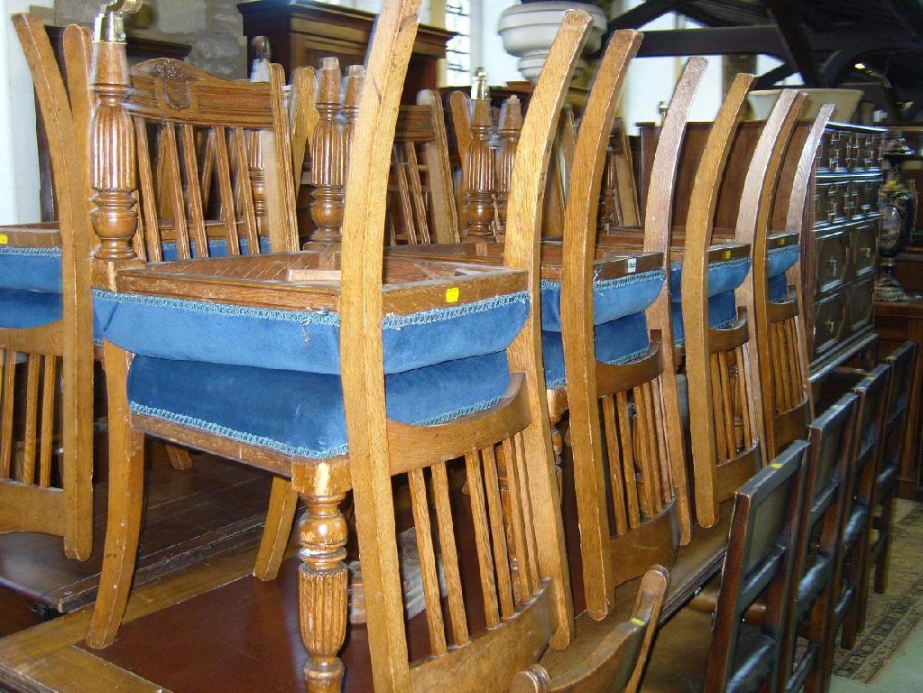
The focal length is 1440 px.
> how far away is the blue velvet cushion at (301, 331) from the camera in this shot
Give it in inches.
Roughly 70.5 in
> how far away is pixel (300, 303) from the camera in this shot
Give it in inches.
Roughly 70.4 in
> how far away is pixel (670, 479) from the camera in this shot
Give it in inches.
Roughly 97.7 in
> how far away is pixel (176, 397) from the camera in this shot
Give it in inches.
Roughly 76.7 in
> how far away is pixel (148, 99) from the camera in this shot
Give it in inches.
Roughly 88.0 in
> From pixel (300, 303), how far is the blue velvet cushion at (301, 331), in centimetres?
Roughly 3.5 cm
